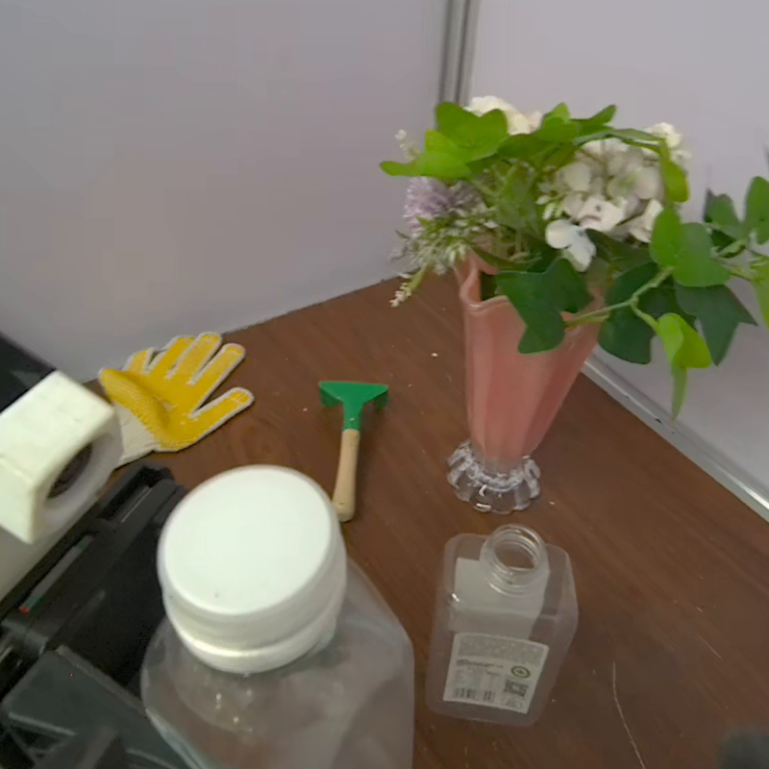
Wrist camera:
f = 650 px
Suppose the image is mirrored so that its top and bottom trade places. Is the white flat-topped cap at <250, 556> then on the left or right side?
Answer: left
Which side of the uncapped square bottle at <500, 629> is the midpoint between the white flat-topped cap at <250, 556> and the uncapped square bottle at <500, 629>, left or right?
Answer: left
